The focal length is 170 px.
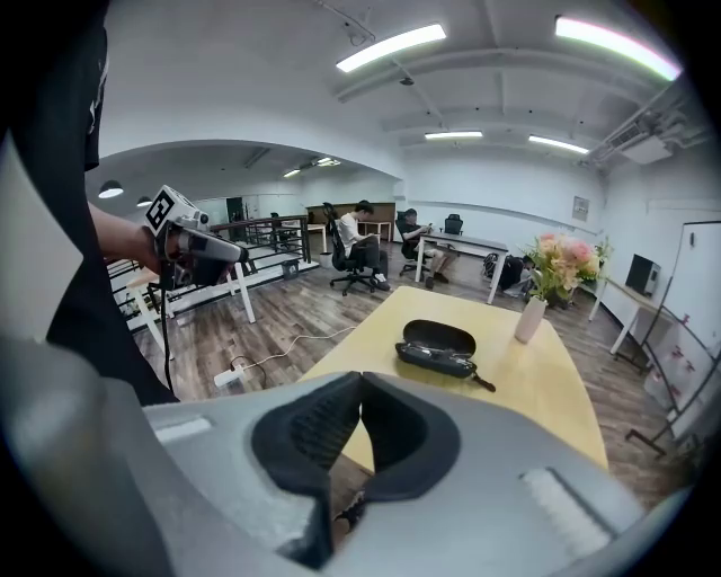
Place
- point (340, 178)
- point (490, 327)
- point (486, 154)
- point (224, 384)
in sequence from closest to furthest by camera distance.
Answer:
point (490, 327)
point (224, 384)
point (486, 154)
point (340, 178)

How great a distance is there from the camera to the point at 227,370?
1.060 meters

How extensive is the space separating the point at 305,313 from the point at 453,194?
202.83 inches

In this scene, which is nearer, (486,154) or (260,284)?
(260,284)

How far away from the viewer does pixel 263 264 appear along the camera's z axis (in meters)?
3.144

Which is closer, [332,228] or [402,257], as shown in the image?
[332,228]

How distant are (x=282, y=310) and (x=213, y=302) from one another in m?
1.160

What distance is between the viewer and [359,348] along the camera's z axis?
387mm

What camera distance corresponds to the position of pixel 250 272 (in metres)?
2.682

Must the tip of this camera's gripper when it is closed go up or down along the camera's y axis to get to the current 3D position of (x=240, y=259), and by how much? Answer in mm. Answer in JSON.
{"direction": "up", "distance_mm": 93}

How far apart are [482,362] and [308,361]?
1235mm

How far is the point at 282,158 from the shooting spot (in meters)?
5.136

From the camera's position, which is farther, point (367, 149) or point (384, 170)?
point (384, 170)

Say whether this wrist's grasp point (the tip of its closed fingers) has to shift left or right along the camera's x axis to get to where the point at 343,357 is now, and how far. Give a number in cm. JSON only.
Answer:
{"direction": "left", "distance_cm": 3.5}

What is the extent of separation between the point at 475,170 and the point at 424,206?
6.270ft

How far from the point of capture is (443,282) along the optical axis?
9.128 ft

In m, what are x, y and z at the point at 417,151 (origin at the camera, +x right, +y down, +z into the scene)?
(1.778, -4.353, 4.439)

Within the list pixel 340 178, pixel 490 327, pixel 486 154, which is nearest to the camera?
pixel 490 327

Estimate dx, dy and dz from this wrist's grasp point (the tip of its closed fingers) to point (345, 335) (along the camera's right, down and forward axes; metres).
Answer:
(-0.149, 0.399, 1.455)

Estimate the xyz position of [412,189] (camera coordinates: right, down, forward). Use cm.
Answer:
(168.3, -321.9, 502.7)

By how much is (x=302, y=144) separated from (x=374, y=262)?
249.3 centimetres

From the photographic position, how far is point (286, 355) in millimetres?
1282

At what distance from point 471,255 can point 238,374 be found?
586.6 cm

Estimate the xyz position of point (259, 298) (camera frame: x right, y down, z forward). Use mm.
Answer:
(-1405, 147, 2129)

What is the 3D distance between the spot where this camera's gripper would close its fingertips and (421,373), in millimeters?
278

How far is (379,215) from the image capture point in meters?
6.003

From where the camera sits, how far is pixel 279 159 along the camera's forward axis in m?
5.175
